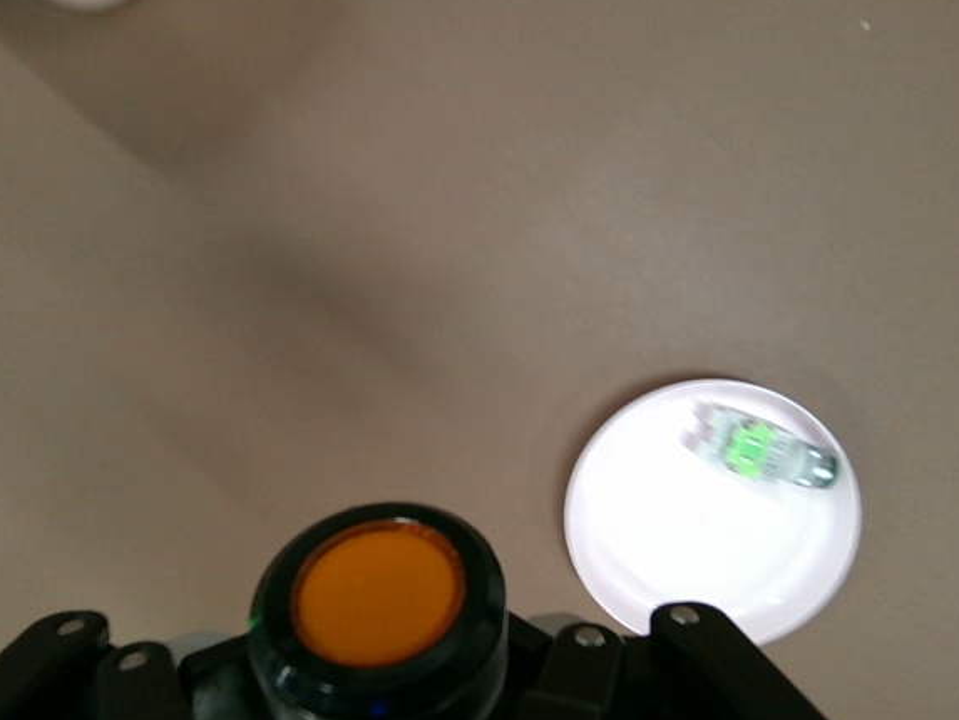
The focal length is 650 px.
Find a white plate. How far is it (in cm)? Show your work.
Location: (663, 526)
Opposite edges: (568, 496), (860, 522)
Size in pixels = √((860 - 568)² + (522 - 496)²) = 293 px
Physical size ≈ 18.5 cm
Distance from the camera = focal length · physical size / size in pixels = 650 · 18.5 / 293 = 41.0 cm
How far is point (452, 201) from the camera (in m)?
0.420
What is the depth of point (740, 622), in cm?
43.2
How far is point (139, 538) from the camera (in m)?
0.468
